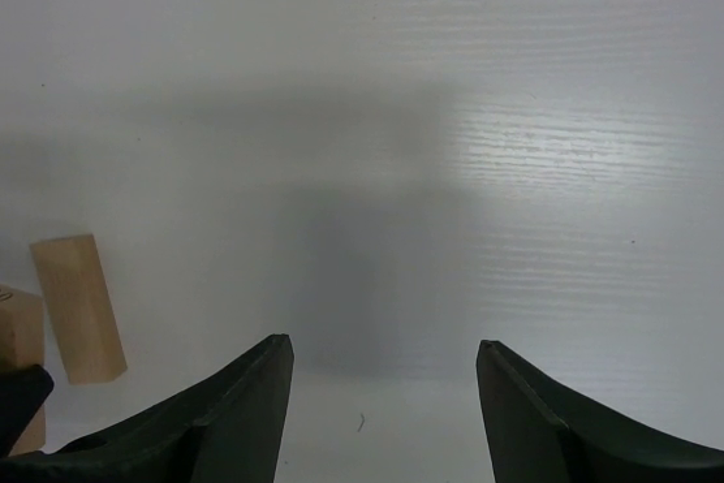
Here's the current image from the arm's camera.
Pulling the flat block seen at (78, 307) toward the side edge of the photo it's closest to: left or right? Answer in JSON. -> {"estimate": "left"}
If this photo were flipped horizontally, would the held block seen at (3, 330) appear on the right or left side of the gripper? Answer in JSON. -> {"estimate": "right"}
